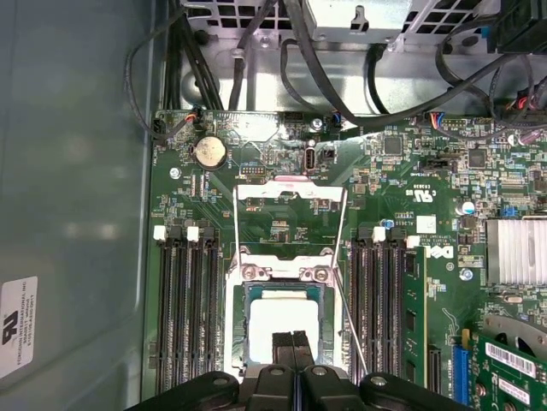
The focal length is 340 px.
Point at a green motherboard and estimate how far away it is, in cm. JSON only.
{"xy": [444, 196], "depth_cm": 22.7}
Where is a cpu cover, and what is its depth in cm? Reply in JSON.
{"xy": [290, 189], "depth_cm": 18.1}
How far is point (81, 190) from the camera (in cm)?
14.9
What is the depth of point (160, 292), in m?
0.218
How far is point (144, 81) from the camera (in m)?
0.216
